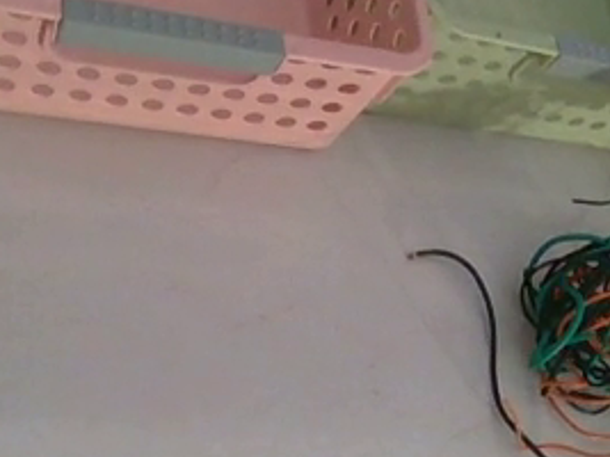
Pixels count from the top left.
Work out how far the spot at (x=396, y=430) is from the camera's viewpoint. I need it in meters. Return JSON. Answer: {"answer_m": 0.369}
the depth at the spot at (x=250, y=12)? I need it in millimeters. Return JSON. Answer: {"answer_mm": 434}
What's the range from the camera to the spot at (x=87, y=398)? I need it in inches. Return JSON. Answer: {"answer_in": 12.7}
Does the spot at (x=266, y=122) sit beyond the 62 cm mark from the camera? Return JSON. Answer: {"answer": false}
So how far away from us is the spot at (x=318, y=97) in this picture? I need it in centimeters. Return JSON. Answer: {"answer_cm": 37.0}
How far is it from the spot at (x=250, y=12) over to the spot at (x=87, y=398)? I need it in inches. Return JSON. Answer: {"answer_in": 8.1}
